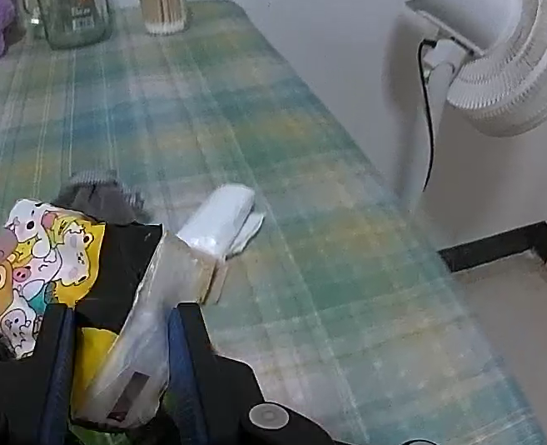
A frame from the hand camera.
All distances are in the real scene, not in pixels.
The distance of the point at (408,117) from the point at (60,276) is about 860 millimetres.
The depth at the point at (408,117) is 906 millimetres.
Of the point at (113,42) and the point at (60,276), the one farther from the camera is the point at (113,42).
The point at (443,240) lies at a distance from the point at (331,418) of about 1038 millimetres.
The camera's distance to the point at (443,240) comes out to 1176 millimetres.
